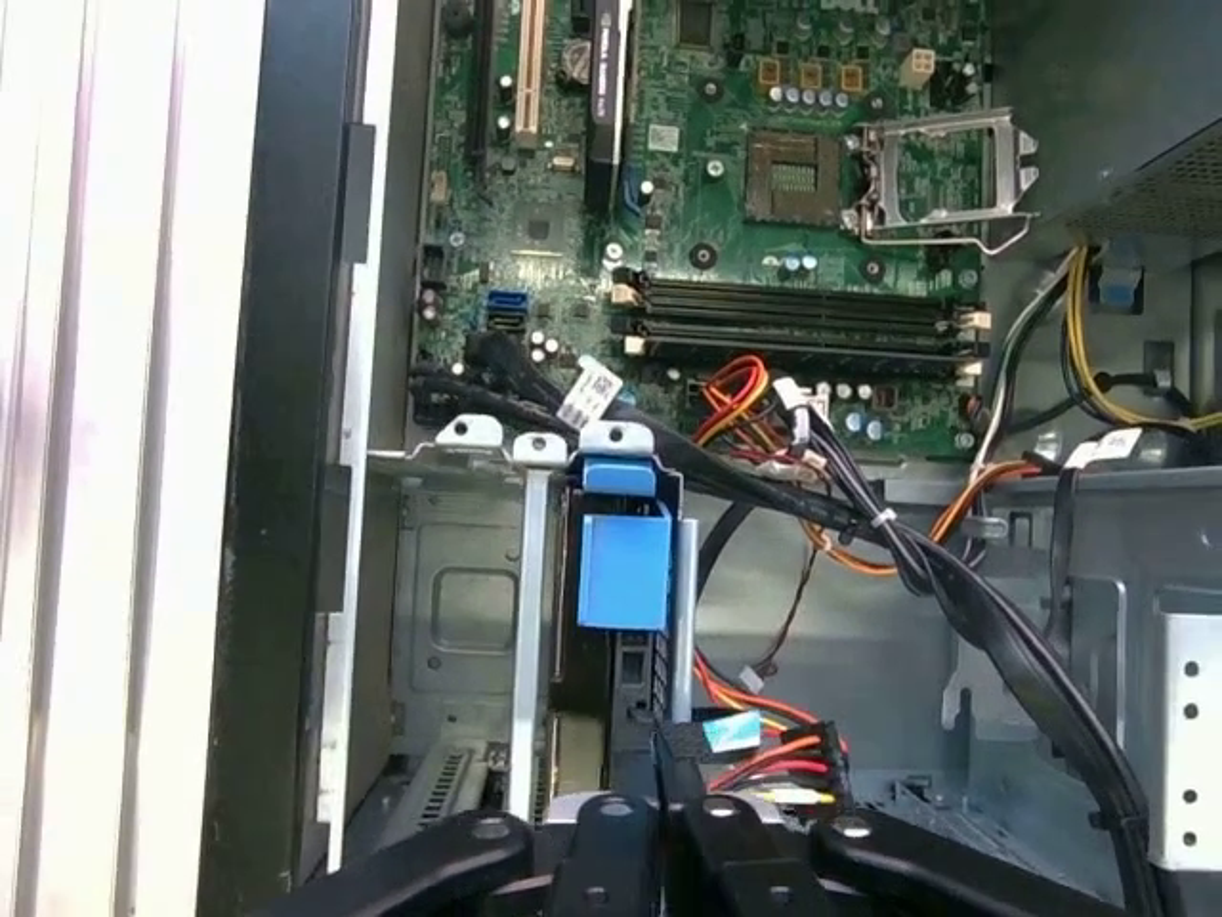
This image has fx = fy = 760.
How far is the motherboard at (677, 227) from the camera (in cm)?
32.6
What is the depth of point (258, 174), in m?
0.16
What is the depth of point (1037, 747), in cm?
28.1
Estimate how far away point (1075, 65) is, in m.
0.29
